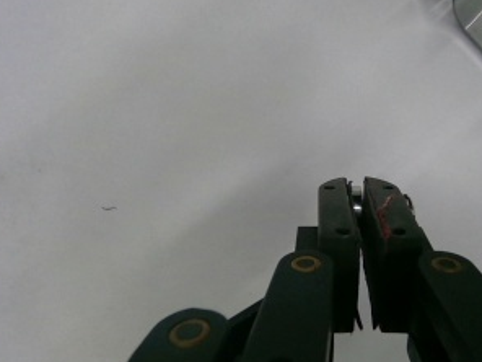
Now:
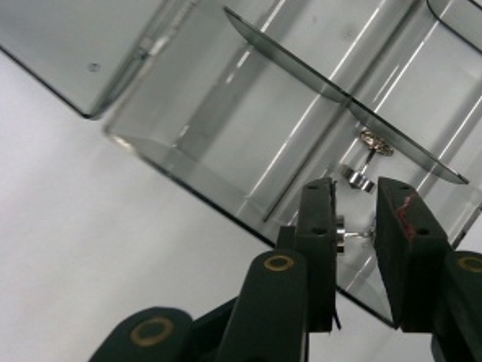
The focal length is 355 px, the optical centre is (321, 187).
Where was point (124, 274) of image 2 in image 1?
[258, 52]
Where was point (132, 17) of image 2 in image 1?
out of view
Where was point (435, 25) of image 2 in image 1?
out of view
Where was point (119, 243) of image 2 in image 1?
[259, 13]
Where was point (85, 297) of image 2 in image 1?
[208, 72]
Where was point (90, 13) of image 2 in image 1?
out of view
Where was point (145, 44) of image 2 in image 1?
out of view
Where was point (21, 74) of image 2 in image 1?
out of view
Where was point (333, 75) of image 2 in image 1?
out of view
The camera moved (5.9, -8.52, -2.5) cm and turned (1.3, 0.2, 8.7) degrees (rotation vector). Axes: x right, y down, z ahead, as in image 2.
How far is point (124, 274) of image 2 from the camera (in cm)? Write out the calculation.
Match in image 1: (258, 52)
Lens distortion: small
With the camera's turn undone = (258, 52) rotated by (-1.3, -0.2, -8.7) degrees = (238, 72)
Disparity in y = 72 - 274 = -202 px
Pixels from centre = 72 - 187 = -115 px
Depth = (focal length × move down - pixels from centre × move ahead) / disparity = (355 × (-8.52) - (-115) × (-2.5)) / (-202) = (-3024.6 - 287.5) / (-202) = -3312.1 / (-202) = 16.4 cm
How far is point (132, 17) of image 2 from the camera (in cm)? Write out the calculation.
Match in image 1: out of view, so can't triangulate
Estimated depth ≈ 15.6 cm
